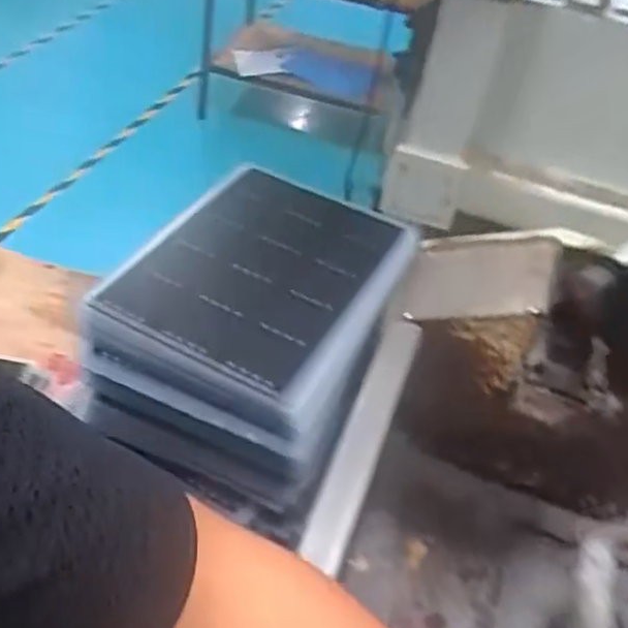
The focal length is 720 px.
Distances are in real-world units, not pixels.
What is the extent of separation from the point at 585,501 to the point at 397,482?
21.7cm

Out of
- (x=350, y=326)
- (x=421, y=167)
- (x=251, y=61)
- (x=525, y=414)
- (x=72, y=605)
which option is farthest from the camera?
(x=251, y=61)

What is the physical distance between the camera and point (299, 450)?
53.9 centimetres

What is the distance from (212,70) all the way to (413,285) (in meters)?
2.03

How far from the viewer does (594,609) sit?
2.101 ft

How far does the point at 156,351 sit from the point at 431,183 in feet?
2.82

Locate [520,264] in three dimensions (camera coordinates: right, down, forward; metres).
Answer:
(0.185, -0.045, 0.671)

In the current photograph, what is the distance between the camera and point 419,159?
125.8 centimetres

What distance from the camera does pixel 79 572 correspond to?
226 millimetres

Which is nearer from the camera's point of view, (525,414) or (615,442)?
(525,414)

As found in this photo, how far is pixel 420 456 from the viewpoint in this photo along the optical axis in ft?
3.04

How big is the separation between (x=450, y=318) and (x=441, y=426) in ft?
0.43

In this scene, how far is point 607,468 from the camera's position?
2.801 ft

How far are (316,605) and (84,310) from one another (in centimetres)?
36.3

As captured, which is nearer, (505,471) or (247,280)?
(247,280)

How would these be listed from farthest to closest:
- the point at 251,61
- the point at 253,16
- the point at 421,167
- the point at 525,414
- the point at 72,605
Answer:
1. the point at 253,16
2. the point at 251,61
3. the point at 421,167
4. the point at 525,414
5. the point at 72,605

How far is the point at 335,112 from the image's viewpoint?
2433mm

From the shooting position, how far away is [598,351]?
0.74m

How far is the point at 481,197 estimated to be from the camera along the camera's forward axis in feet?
4.30

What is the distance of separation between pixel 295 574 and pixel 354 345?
0.31m

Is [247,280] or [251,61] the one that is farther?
[251,61]

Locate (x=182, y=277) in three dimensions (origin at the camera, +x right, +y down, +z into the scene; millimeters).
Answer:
(-113, -32, 615)

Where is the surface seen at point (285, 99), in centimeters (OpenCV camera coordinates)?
(-9.9, -74.8, 250.4)
